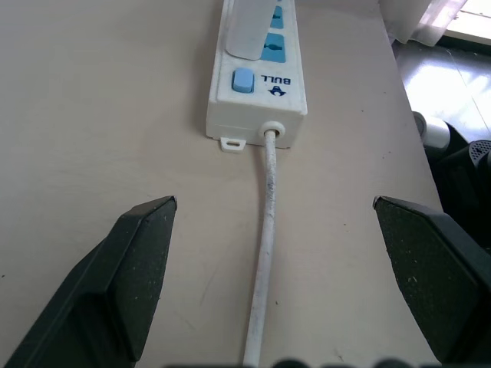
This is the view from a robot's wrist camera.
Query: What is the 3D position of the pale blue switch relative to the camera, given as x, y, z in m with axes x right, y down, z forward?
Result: (-0.002, -0.059, 0.169)
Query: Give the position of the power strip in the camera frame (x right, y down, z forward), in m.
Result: (0.006, -0.051, 0.170)
